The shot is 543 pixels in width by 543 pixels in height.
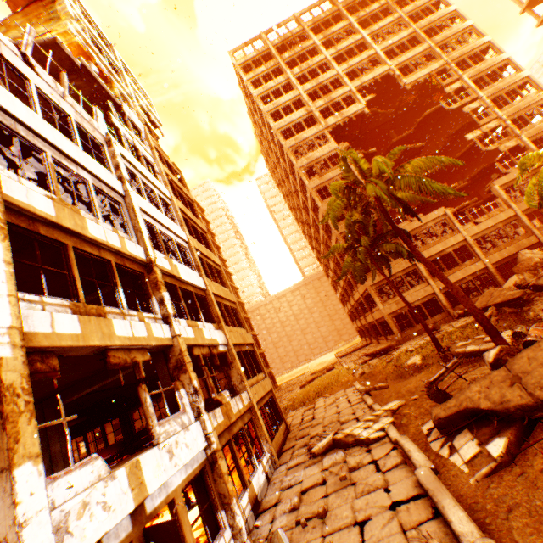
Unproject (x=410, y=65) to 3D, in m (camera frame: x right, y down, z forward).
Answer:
(15.80, -23.43, 30.92)

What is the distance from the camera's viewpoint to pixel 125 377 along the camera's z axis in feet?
37.4

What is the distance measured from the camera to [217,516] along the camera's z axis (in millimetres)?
6957

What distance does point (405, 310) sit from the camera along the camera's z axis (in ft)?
80.9

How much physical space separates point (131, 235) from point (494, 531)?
11.4m

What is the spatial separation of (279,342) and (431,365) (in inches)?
2220

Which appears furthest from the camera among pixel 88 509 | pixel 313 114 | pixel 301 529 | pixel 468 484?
pixel 313 114

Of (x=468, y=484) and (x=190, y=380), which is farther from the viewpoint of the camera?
(x=190, y=380)

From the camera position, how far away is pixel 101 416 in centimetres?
1862

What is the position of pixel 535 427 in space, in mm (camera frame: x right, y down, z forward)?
(5909, 3481, 6070)

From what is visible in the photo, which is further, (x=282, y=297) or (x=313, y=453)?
(x=282, y=297)

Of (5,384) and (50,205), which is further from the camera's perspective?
(50,205)

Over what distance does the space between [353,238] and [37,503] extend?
16.1 meters

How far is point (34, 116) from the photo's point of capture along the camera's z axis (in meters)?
7.33

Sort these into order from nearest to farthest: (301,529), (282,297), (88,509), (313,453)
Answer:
1. (88,509)
2. (301,529)
3. (313,453)
4. (282,297)

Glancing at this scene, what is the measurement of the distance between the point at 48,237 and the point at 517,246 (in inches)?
1277

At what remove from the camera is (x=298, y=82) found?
33281 millimetres

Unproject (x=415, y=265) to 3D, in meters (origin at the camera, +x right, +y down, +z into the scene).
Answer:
(13.51, -0.60, 25.50)

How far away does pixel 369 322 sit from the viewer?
33844 mm

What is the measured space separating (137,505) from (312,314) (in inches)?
2640

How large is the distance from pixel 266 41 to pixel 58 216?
4143cm

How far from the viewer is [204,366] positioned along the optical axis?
1009 cm

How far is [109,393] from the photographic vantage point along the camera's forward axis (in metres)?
12.9
